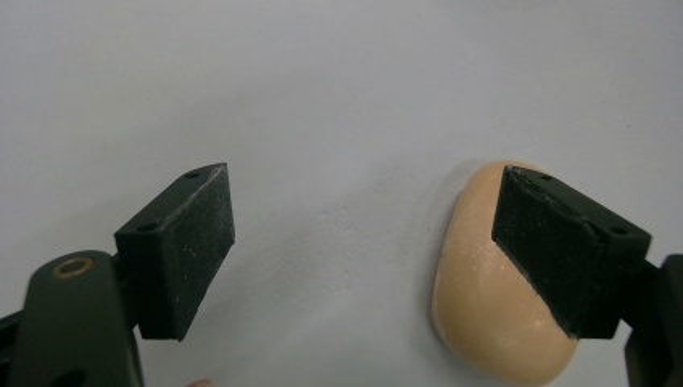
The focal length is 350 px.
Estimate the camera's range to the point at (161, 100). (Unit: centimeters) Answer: 15.4 centimeters
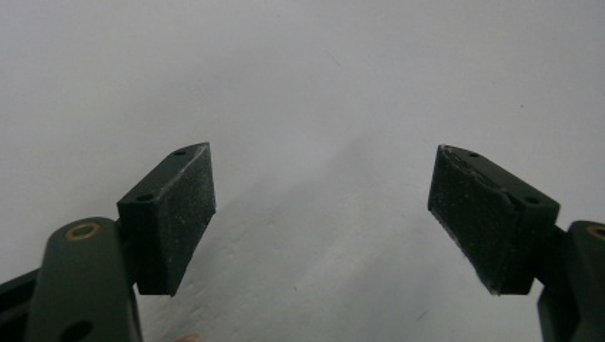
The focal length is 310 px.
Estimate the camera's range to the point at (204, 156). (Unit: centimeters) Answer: 9.6 centimeters
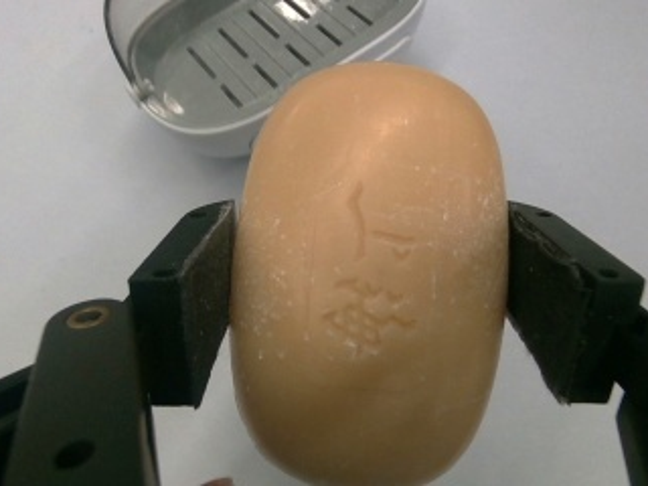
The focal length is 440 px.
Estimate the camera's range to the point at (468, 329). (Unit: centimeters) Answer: 8.3 centimeters
